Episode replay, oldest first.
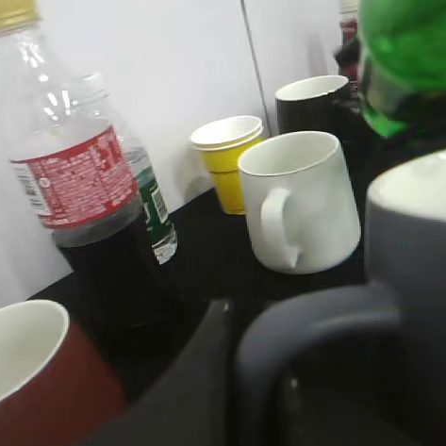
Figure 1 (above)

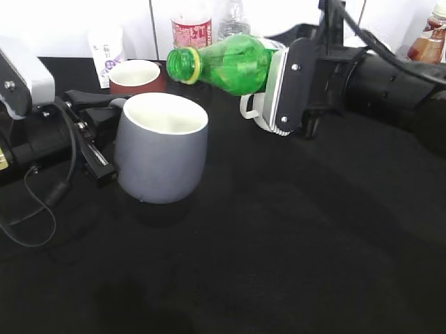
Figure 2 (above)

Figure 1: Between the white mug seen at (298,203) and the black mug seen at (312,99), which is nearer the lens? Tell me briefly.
Going with the white mug.
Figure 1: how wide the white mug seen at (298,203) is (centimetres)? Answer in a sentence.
That'd be about 8.6 cm.
